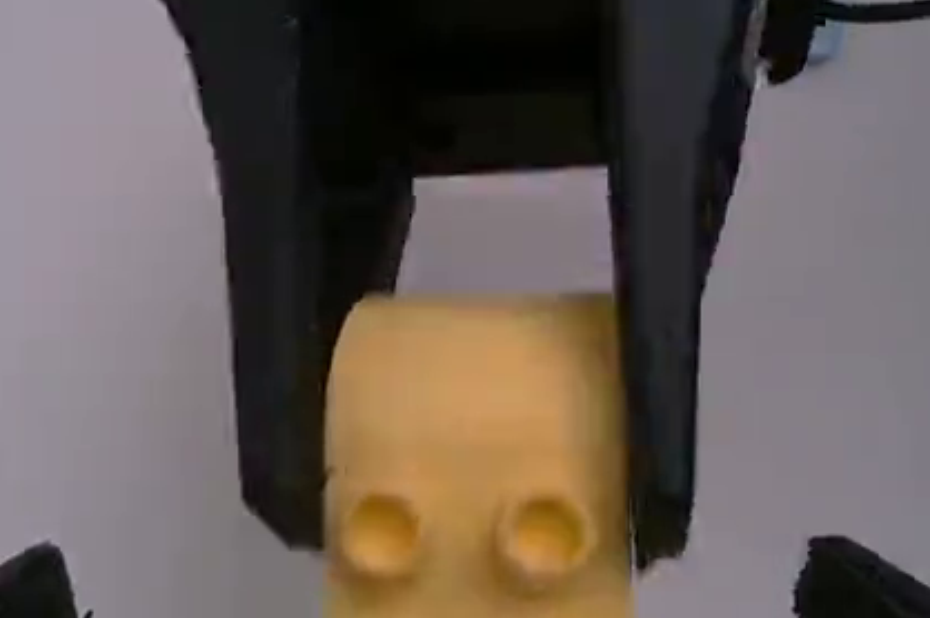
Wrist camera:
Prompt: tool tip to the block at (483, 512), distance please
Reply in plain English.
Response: The block at (483, 512) sits 0.7 inches from the gripper's fingertips.

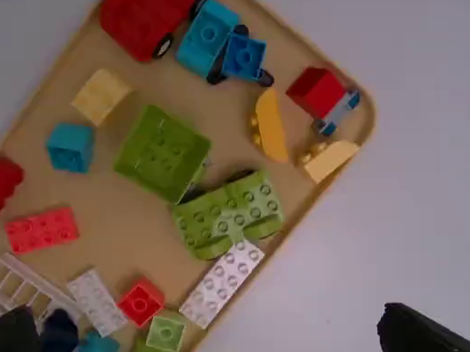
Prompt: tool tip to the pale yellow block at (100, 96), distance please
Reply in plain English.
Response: The pale yellow block at (100, 96) sits 10.5 inches from the gripper's fingertips.

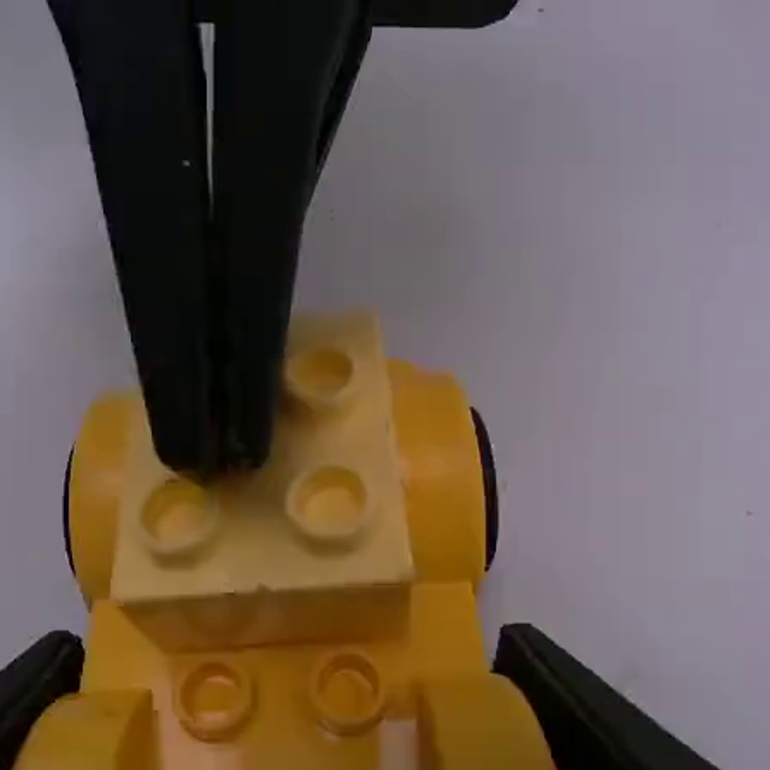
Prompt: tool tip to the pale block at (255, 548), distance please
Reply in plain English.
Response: The pale block at (255, 548) sits 1.2 inches from the gripper's fingertips.

